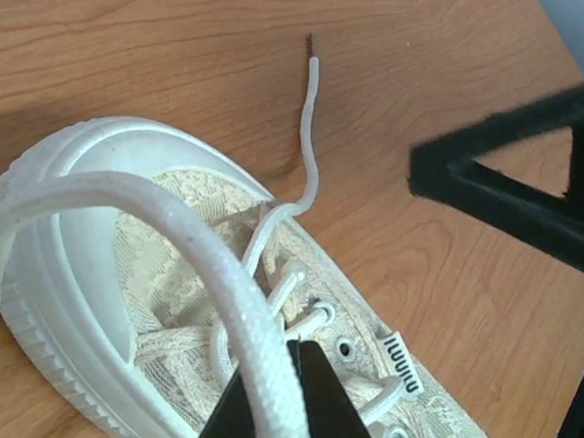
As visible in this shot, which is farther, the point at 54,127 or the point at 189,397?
the point at 54,127

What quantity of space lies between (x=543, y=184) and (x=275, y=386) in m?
0.409

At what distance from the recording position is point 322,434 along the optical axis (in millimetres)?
62

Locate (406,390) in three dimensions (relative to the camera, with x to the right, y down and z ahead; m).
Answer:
(0.041, 0.061, 0.195)

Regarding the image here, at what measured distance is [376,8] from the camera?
14.33 inches

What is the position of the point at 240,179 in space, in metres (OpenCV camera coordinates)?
(-0.018, -0.014, 0.190)

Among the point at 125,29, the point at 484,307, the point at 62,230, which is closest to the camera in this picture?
the point at 62,230

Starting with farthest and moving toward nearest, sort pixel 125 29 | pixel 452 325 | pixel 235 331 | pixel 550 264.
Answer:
1. pixel 550 264
2. pixel 452 325
3. pixel 125 29
4. pixel 235 331

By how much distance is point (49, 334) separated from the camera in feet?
0.501

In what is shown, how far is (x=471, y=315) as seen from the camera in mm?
318

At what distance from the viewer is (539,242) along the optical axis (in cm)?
16.1

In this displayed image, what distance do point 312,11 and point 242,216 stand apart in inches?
7.34

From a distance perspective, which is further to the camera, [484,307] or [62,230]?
[484,307]

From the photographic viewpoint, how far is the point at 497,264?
350mm

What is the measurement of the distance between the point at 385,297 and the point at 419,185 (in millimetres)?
112

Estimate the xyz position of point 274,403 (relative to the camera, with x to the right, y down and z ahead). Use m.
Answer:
(-0.002, 0.022, 0.066)

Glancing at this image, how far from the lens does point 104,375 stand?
0.152 metres

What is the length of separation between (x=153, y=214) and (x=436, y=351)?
0.799 ft

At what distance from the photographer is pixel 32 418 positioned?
0.172m

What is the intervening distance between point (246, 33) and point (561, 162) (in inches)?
12.08

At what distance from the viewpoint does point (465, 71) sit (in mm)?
408

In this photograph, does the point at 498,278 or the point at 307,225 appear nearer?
the point at 307,225

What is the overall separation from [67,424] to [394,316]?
16.4 cm
